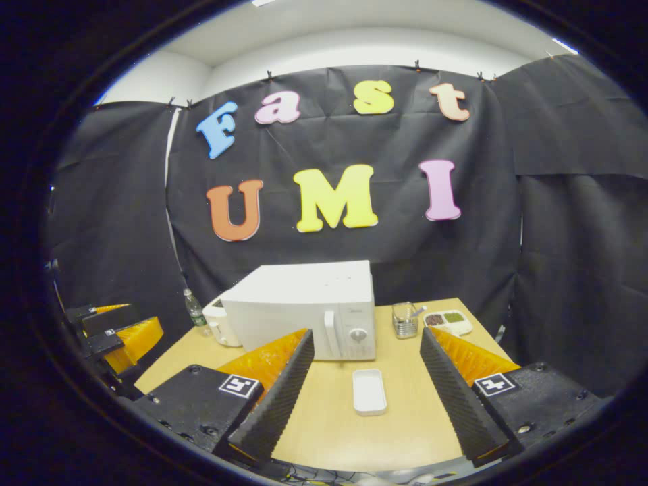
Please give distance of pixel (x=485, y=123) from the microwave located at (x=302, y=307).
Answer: Straight line: 121.3 centimetres.
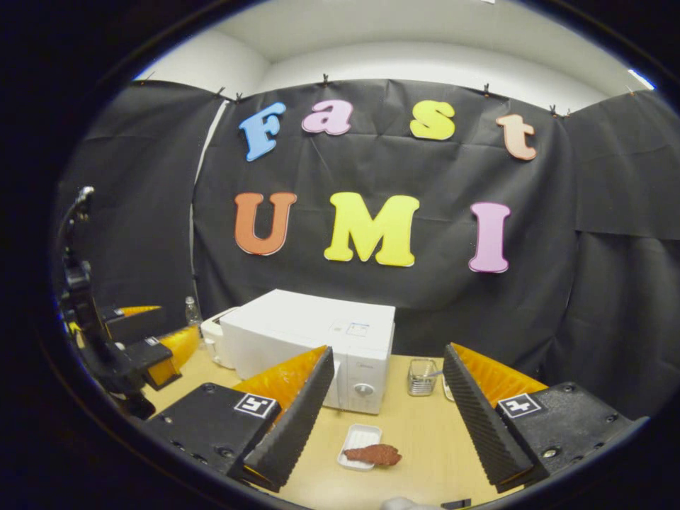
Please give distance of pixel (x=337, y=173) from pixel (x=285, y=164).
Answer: Straight line: 25.7 centimetres.
